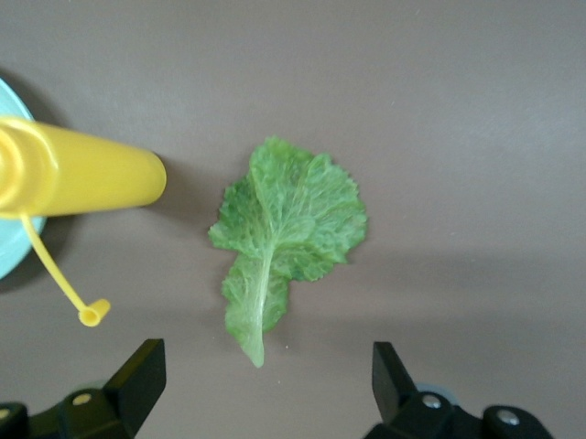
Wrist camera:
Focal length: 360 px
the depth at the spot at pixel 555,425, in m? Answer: 0.312 m.
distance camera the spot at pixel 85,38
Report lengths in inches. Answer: 11.2 in.
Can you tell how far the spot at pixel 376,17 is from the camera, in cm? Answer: 27.9 cm.
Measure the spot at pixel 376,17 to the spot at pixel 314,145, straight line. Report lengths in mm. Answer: 112 mm.
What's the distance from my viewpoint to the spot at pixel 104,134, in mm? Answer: 292 mm.
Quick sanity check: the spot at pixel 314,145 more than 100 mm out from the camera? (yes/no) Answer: Yes.
